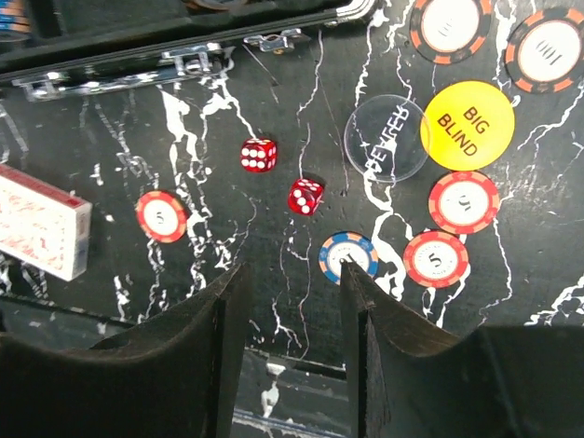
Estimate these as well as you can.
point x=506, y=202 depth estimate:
229 millimeters
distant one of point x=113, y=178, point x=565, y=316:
Point x=113, y=178
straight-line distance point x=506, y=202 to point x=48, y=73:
274 millimeters
